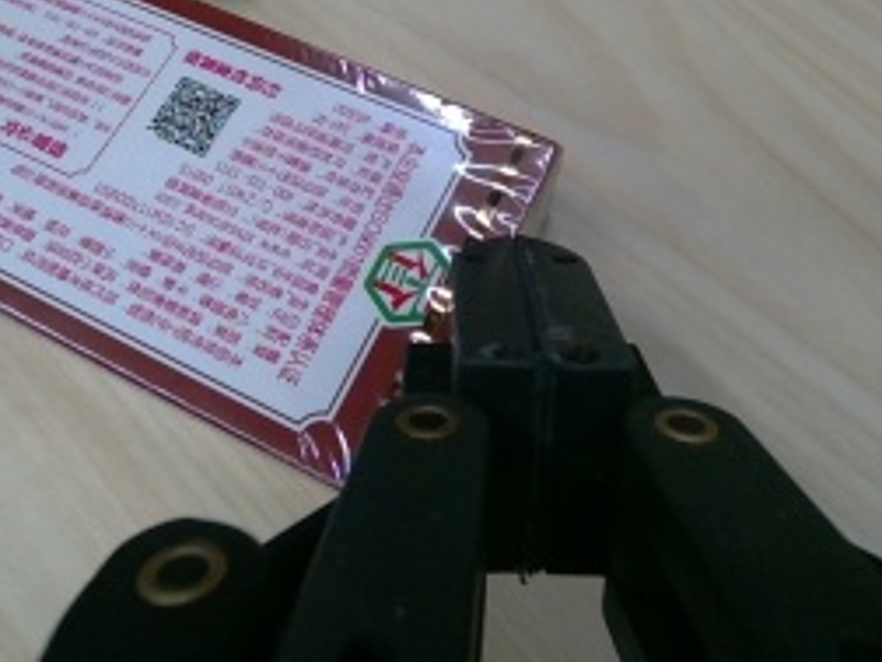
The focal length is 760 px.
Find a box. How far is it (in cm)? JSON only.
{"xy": [131, 152], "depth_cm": 14.4}
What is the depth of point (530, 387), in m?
0.07
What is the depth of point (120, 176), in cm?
14.2
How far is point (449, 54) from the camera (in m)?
0.15
